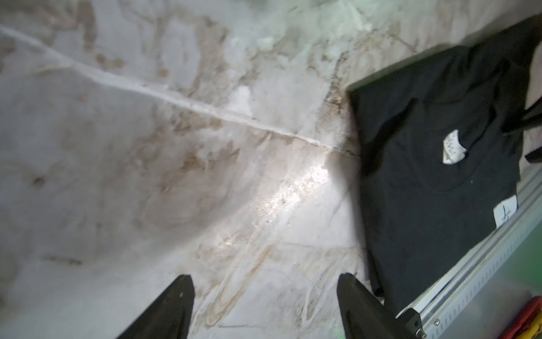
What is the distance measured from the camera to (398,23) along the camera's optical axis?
0.157m

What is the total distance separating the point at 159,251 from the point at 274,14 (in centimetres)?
15.8

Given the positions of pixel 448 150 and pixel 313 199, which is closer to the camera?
pixel 313 199

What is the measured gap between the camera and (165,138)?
11.0 centimetres

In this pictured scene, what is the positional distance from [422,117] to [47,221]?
270mm

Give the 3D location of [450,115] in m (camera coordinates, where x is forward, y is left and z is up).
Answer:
(0.189, -0.182, 0.055)

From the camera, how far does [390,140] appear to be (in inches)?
5.93

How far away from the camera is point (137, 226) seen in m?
0.114

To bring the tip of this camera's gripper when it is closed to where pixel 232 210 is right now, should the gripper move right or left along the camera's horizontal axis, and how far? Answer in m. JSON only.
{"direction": "left", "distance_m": 0.025}

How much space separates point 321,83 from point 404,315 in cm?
29.5

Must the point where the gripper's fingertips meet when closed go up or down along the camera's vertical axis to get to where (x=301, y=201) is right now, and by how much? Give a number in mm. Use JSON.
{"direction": "up", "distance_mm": 30}

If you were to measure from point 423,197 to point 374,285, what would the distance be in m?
0.102

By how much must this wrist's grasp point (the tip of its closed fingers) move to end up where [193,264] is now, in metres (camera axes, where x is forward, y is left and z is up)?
(0.035, 0.052, -0.008)

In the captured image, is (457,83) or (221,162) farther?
(457,83)

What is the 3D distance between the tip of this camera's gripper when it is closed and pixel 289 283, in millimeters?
83

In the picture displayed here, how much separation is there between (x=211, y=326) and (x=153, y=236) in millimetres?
83

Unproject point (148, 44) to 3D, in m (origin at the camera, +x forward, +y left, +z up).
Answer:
(0.099, 0.063, 0.064)

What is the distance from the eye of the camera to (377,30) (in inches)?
5.93

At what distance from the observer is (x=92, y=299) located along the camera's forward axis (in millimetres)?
112

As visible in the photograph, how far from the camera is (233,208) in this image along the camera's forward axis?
13.4 cm

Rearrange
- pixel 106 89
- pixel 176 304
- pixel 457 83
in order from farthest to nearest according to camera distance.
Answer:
pixel 457 83 > pixel 106 89 > pixel 176 304

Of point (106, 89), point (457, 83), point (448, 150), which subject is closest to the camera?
point (106, 89)

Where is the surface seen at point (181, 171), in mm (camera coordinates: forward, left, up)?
(117, 53, 2)

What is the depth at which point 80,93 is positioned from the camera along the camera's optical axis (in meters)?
0.093

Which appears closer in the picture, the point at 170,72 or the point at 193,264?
the point at 170,72

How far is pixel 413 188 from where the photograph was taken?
0.602 feet

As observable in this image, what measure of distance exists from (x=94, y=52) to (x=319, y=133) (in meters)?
0.139
